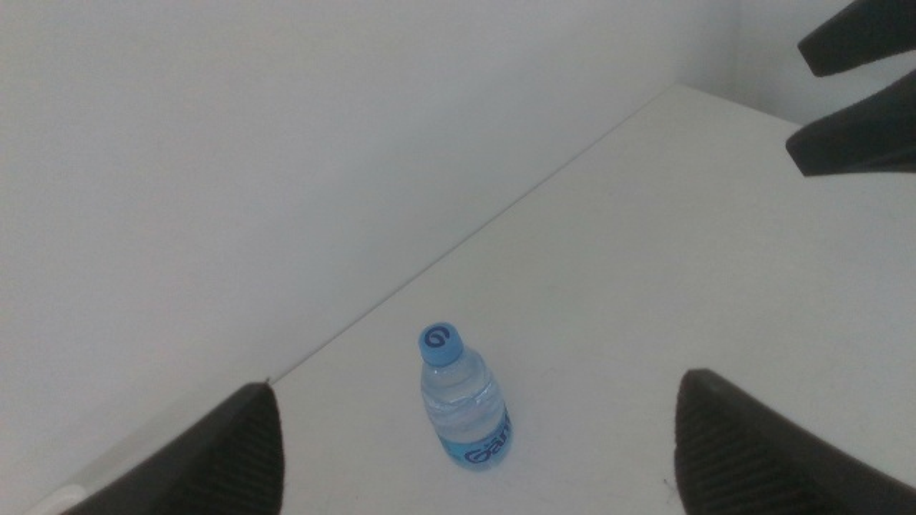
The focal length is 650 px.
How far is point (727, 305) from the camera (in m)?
0.64
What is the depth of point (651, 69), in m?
0.85
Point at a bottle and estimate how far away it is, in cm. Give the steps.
Location: (463, 395)
Edge pixels: (428, 412), (494, 379)
Size in pixels = √((494 - 428)² + (412 - 379)²) = 74 px
Real size ≈ 5.9 cm
Distance = focal length · real size / size in pixels = 650 · 5.9 / 74 = 51.8 cm
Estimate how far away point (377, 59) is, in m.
0.59
